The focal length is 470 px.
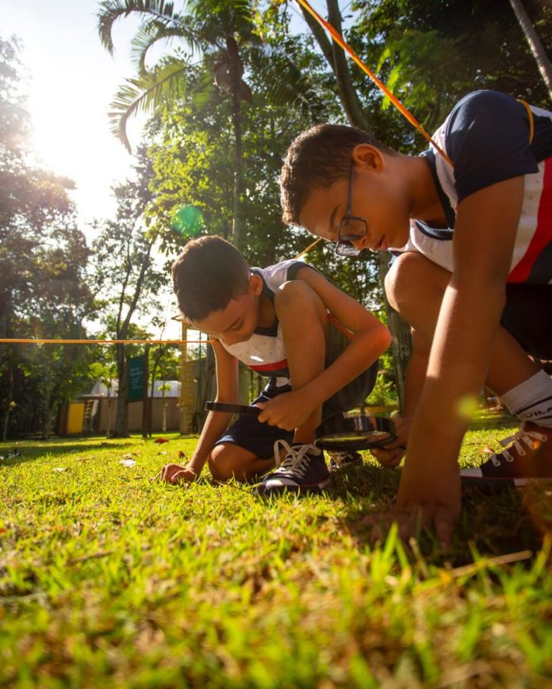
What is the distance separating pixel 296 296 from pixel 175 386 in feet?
144

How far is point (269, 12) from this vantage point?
391 inches

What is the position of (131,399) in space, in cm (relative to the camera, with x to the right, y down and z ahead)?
(-673, 256, 2167)

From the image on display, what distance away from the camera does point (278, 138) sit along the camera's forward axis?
15602 mm

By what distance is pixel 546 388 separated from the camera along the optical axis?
6.05 ft

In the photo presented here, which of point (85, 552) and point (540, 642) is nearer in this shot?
point (540, 642)

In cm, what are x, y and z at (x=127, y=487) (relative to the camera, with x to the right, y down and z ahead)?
(-83, 80, 261)

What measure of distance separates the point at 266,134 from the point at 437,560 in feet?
52.2

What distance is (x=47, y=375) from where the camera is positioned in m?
28.2

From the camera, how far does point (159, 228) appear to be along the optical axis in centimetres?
1423

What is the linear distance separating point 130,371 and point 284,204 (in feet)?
68.1

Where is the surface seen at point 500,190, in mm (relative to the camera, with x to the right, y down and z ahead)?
(644, -443, 1341)

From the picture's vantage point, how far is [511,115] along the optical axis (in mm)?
1538

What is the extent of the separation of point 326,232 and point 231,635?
64.3 inches

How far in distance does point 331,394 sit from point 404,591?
1.56 m

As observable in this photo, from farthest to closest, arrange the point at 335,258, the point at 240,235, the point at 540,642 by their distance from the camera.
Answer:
1. the point at 335,258
2. the point at 240,235
3. the point at 540,642

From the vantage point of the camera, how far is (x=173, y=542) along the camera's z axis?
1262 mm

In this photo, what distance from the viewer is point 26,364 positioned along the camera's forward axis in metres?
27.2

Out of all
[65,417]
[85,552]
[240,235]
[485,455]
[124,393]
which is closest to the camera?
[85,552]

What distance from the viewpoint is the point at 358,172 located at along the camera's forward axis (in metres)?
1.88

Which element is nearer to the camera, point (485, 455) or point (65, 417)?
point (485, 455)

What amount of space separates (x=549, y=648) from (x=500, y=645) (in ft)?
0.19
